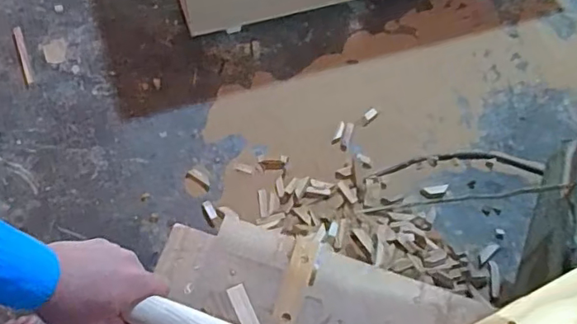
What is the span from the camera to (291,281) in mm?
584

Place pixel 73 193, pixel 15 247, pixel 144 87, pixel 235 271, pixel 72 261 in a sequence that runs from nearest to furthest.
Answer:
pixel 15 247 → pixel 72 261 → pixel 235 271 → pixel 73 193 → pixel 144 87

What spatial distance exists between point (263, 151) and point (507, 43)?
94.2cm

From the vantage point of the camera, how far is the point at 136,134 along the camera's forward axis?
158.3 centimetres

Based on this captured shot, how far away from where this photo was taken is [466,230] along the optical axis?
1.579 m

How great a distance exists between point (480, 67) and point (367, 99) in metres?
0.421

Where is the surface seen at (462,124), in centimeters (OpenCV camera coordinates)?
(54.5, -12.0, 172.1)

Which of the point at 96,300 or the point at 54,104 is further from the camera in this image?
the point at 54,104

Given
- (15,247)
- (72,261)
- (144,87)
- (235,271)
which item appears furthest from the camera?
(144,87)

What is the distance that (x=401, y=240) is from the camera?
58.23 inches

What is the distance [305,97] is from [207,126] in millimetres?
316

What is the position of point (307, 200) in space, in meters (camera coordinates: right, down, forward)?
(0.053, 0.110, 1.534)

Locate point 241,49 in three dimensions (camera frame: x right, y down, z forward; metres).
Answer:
(-0.154, -0.370, 1.746)

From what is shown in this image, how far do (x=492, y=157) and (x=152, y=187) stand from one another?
101.8 centimetres

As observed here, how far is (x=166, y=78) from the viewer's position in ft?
5.505

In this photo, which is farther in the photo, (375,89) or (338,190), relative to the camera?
(375,89)

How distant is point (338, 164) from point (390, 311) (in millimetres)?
1010

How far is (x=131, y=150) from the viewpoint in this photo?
1.558 m

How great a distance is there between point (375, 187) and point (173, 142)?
0.602 meters

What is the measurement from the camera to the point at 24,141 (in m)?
1.538

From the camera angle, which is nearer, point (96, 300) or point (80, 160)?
point (96, 300)

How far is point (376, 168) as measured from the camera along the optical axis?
1.600m

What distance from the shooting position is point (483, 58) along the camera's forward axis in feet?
6.030
